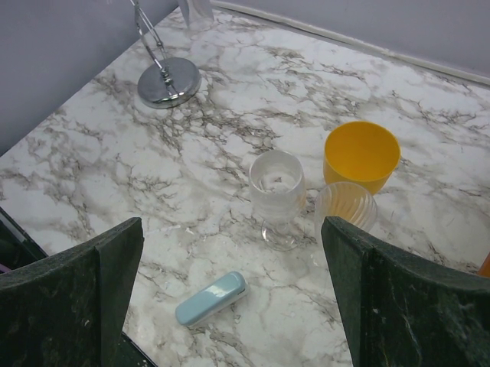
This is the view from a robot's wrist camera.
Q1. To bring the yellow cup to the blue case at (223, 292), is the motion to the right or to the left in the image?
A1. Left

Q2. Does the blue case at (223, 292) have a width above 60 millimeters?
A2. No

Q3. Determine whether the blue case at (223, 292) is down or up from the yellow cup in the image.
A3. Down

